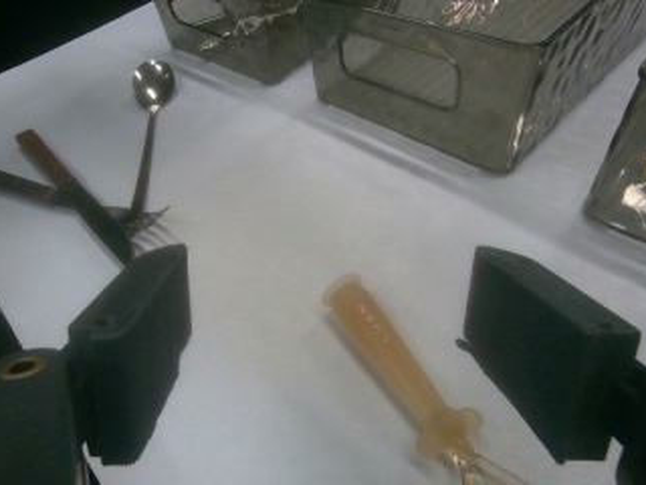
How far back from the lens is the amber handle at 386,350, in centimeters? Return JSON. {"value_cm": 18.5}
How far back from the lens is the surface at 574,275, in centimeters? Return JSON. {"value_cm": 21.0}
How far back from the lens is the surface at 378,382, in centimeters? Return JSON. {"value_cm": 18.6}
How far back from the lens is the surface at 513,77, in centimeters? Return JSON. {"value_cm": 21.1}
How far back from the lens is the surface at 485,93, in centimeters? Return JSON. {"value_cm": 22.4}
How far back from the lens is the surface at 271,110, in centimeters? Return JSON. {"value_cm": 32.7}
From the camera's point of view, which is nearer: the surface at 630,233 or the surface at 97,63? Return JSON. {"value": "surface at 630,233"}
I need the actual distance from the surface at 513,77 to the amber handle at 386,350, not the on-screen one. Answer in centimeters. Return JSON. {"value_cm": 13.9}
